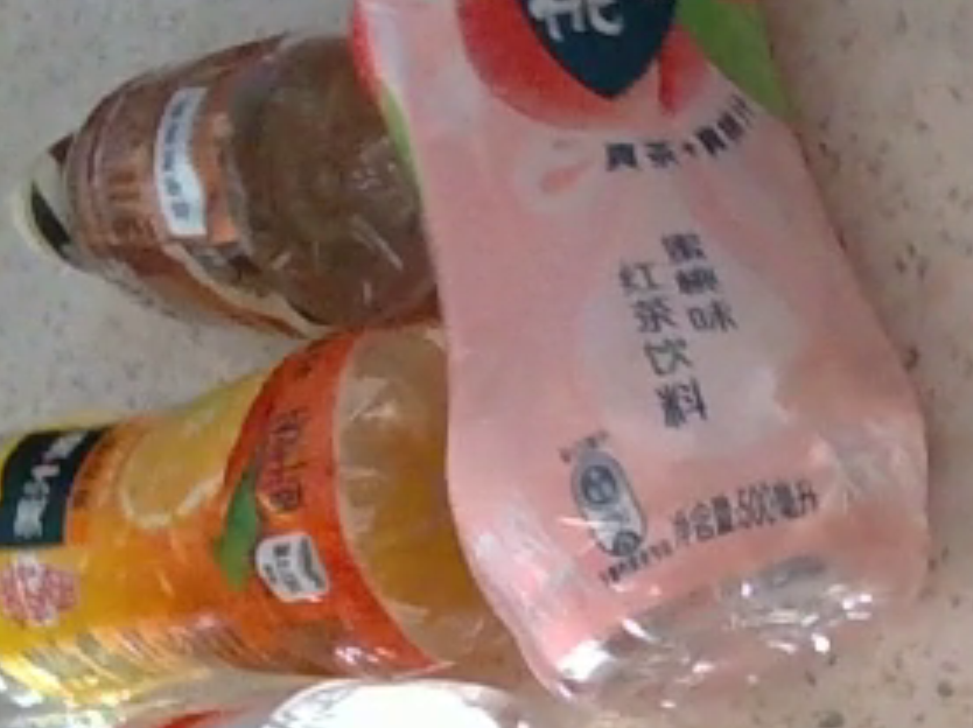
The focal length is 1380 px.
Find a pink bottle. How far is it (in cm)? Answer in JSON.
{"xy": [617, 257], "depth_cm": 18.8}
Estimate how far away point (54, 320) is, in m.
0.402
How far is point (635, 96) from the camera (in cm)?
20.4
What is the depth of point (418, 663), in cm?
21.9
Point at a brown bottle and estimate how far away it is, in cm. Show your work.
Position in the image: (232, 187)
Edge pixels: (190, 59), (243, 324)
Apparent size = √((243 - 190)² + (324 - 59)²) = 270 px
Real size ≈ 5.1 cm
Depth = focal length · real size / apparent size = 1380 · 5.1 / 270 = 26.1 cm
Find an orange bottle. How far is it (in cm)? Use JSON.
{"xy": [169, 540], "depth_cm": 23.5}
